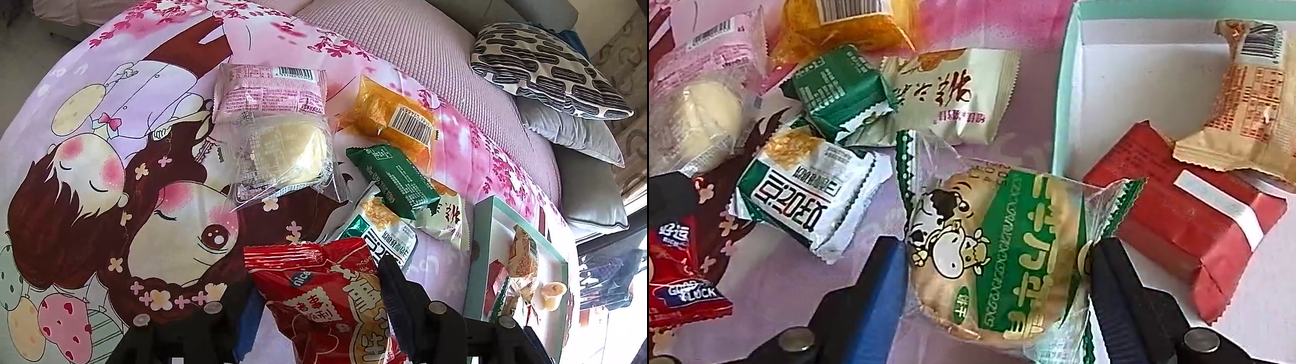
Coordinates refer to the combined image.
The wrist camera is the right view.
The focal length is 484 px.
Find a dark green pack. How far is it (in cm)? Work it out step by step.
Location: (835, 94)
Edges: (808, 120), (876, 67)
Size in the image = √((876 - 808)² + (120 - 67)²) = 86 px
Physical size ≈ 4.1 cm
Depth = focal length · physical size / size in the image = 484 · 4.1 / 86 = 23.1 cm
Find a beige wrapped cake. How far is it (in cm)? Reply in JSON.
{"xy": [1267, 110], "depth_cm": 16.5}
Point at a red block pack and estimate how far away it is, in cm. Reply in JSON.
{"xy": [1188, 227], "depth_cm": 16.2}
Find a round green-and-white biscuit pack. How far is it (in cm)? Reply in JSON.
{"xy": [1000, 259], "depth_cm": 12.1}
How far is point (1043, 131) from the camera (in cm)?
23.3
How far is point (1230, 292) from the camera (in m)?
0.16
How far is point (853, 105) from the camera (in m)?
0.23
